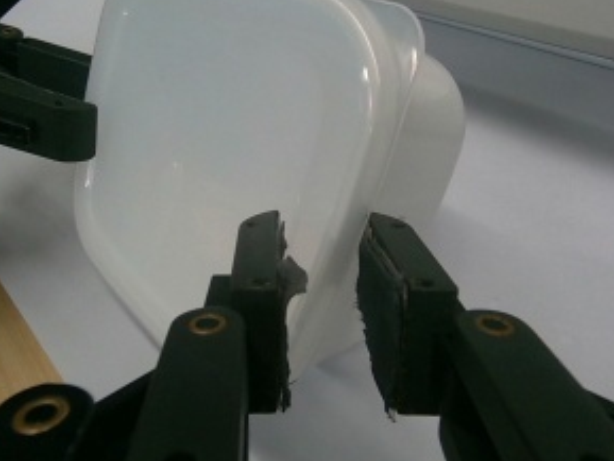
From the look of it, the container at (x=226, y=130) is 13 cm from the camera.
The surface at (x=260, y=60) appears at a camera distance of 11 cm.
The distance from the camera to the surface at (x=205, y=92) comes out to 14 cm.
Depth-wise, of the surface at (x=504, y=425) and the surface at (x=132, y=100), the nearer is the surface at (x=504, y=425).
